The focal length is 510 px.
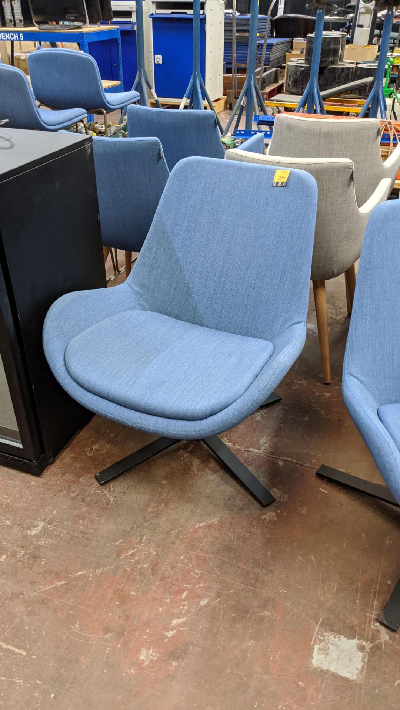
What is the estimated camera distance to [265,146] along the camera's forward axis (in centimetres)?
384

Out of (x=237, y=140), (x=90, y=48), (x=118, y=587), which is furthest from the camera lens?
(x=90, y=48)

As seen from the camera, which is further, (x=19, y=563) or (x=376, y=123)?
(x=376, y=123)

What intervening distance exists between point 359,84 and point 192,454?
14.3ft

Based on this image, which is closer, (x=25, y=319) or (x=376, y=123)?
(x=25, y=319)

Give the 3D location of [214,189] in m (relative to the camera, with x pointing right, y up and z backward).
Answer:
(0.04, 0.50, -1.55)

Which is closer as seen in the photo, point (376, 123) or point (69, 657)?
point (69, 657)

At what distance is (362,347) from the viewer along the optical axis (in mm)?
1286

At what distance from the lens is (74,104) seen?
412 cm

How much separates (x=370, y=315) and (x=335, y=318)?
122cm

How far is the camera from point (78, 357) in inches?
54.0

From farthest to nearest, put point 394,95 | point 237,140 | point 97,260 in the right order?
point 394,95 → point 237,140 → point 97,260

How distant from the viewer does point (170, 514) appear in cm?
150

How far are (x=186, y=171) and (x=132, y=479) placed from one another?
97 centimetres

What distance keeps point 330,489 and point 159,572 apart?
59cm

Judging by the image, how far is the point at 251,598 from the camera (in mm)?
1284

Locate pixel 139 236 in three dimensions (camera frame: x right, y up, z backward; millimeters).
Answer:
(-259, 512, -2203)

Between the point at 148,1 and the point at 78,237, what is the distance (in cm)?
577

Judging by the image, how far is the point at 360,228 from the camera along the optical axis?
1.89 metres

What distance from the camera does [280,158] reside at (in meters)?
1.58

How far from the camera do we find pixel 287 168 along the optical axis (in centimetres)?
152

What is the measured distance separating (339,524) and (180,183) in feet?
3.70

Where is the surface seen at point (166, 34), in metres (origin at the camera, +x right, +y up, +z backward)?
(-0.38, 3.60, -5.75)
